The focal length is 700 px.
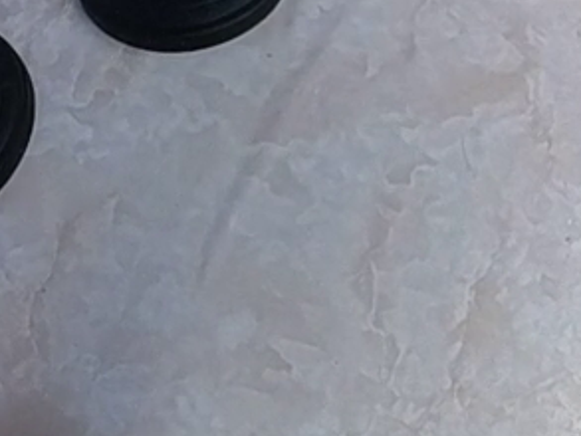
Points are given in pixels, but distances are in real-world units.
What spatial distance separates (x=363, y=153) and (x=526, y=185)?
0.246 ft

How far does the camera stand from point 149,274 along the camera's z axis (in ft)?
0.940

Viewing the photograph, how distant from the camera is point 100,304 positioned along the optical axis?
0.924ft

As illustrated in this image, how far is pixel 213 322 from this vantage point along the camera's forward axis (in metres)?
0.280

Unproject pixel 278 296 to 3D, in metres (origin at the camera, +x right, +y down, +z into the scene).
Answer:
(-0.005, 0.032, 0.284)

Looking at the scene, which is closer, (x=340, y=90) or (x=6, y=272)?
(x=6, y=272)

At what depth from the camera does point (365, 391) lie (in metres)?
0.271

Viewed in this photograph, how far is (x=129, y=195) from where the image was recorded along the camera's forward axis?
0.298 metres

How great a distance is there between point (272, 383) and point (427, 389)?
0.202ft

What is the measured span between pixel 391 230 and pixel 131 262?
11.0 cm

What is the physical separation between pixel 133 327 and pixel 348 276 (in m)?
0.090

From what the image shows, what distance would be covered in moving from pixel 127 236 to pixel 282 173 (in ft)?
0.235

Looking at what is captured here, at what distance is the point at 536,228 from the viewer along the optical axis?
0.295 m

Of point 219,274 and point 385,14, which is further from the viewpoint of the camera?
point 385,14

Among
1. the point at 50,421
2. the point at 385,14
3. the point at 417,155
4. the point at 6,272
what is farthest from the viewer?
the point at 385,14

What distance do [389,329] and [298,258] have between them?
0.048m

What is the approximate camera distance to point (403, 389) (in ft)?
0.890

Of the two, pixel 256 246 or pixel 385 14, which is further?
pixel 385 14

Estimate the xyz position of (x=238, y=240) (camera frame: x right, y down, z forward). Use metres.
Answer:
(-0.021, 0.010, 0.292)

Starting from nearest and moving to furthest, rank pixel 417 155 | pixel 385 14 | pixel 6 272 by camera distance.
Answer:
pixel 6 272 → pixel 417 155 → pixel 385 14

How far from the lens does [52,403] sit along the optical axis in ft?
0.875

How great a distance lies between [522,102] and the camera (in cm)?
31.7

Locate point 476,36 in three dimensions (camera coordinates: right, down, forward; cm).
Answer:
(9.2, -8.9, 33.0)
